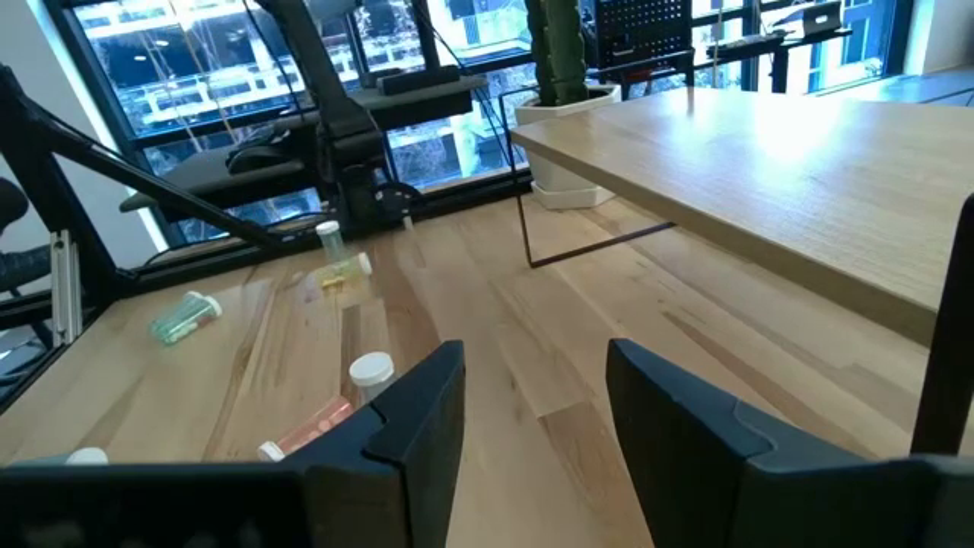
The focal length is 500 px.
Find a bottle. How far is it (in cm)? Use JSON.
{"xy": [373, 370], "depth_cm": 30.0}
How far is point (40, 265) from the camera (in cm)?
202.0
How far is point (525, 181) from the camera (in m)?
0.774
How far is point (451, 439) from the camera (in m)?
0.085
